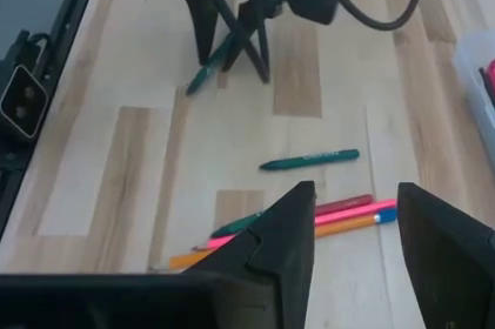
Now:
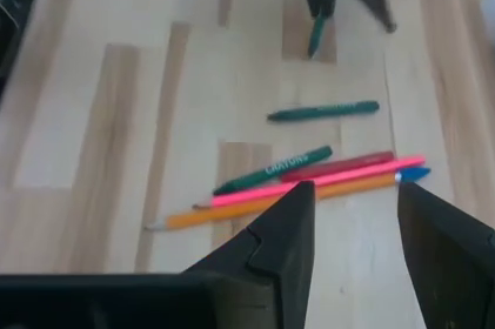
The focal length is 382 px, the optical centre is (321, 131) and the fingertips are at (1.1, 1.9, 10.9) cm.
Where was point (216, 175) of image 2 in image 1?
[214, 220]
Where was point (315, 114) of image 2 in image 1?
[302, 162]
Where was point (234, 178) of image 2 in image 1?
[230, 222]
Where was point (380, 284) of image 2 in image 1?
[361, 319]
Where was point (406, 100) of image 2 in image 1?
[384, 148]
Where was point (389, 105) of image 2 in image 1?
[369, 152]
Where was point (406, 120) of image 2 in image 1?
[384, 166]
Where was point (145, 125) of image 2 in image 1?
[152, 177]
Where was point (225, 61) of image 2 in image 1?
[222, 118]
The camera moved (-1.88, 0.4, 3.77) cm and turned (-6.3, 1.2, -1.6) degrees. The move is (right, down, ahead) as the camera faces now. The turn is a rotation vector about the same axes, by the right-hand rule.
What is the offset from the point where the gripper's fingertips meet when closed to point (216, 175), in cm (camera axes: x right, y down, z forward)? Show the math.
Same point in image 1: (214, 220)
Lens distortion: small, but the point shifts too little to triangulate reliably
Depth ≈ 26.1 cm
Right of the camera = (x - centre x) · depth / focal length = (216 - 321) · 26.1 / 382 = -7.2 cm
Down from the camera = (y - centre y) · depth / focal length = (175 - 131) · 26.1 / 382 = 3.0 cm
Offset = (right, down, depth) - fingertips = (-7.2, 3.0, 26.1) - (1.1, 1.9, 10.9) = (-8.3, 1.1, 15.2) cm
Between the fingers? no
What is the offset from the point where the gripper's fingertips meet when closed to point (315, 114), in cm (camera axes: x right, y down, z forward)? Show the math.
Same point in image 1: (302, 162)
Lens distortion: small
Without the rotation = (302, 162) rotated by (6.3, -1.2, 1.6) degrees = (294, 119)
Shift in x = 294 - 315 = -21 px
Pixels from centre = 294 - 321 = -27 px
Depth = (focal length · move right - pixels from centre · move ahead) / shift = (382 · (-1.88) - (-27) · 3.77) / (-21) = (-718.16 - (-101.79)) / (-21) = -616.37 / (-21) = 29.4 cm
Right of the camera = (x - centre x) · depth / focal length = (315 - 321) · 29.4 / 382 = -0.5 cm
Down from the camera = (y - centre y) · depth / focal length = (114 - 131) · 29.4 / 382 = -1.3 cm
Offset = (right, down, depth) - fingertips = (-0.5, -1.3, 29.4) - (1.1, 1.9, 10.9) = (-1.6, -3.2, 18.5) cm
Between the fingers? no
